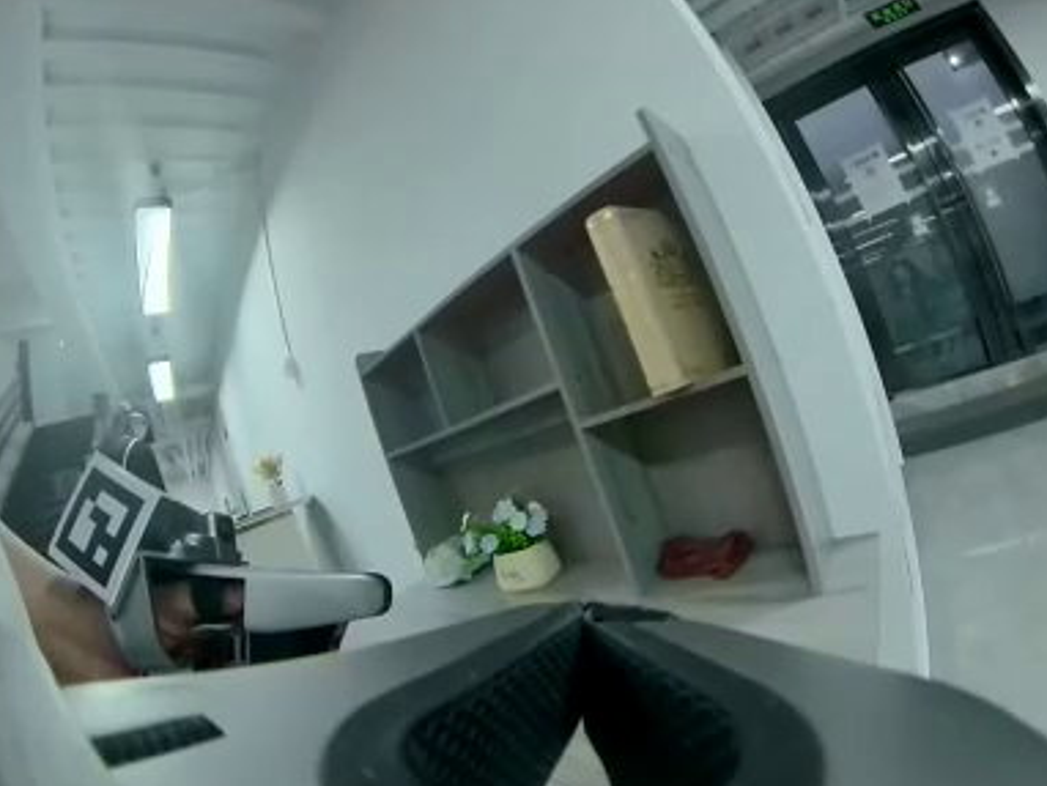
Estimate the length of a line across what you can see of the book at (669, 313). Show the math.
True size ≈ 22.8 cm
Opposite edges: (627, 206), (697, 382)
Size in the image = √((697 − 627)² + (382 − 206)²) = 189 px
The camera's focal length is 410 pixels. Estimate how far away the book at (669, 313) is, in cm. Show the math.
Depth = focal length × true size / size in the image = 410 × 22.8 / 189 = 49.5 cm
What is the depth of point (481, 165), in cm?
78.4
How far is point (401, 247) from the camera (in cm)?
100.8
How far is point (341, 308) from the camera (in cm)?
128.9
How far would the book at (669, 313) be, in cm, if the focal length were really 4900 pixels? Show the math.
Depth = focal length × true size / size in the image = 4900 × 22.8 / 189 = 591.1 cm
